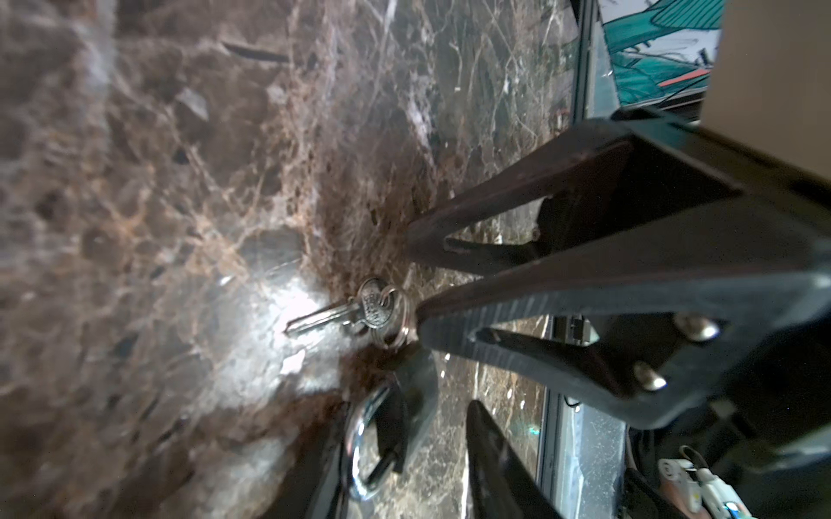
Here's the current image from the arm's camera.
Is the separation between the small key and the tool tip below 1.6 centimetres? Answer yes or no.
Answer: no
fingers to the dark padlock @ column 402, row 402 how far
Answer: Approximately 0.8 centimetres.
